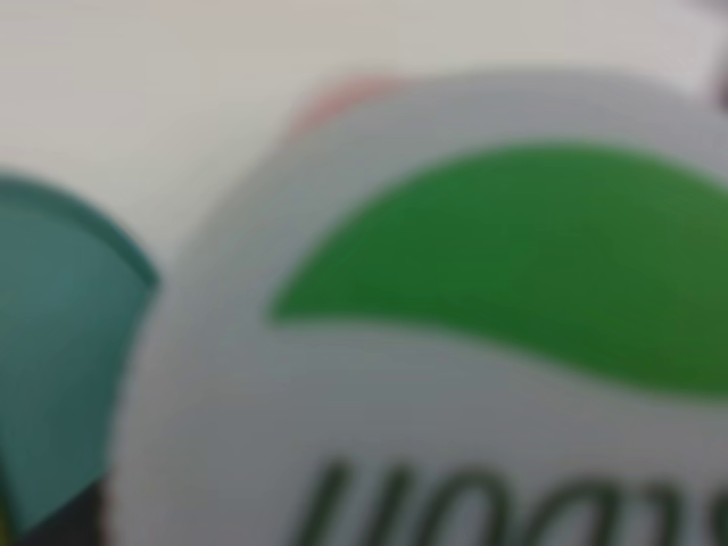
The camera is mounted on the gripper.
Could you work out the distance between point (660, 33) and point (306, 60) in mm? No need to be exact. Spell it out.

One hundred seventy-seven millimetres.

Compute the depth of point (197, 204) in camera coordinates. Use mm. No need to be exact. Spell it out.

Two hundred ninety-three millimetres.

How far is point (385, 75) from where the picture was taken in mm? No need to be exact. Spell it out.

Three hundred thirty-four millimetres.

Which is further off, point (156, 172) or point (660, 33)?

Point (660, 33).

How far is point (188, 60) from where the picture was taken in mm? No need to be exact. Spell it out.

Three hundred twenty-nine millimetres.

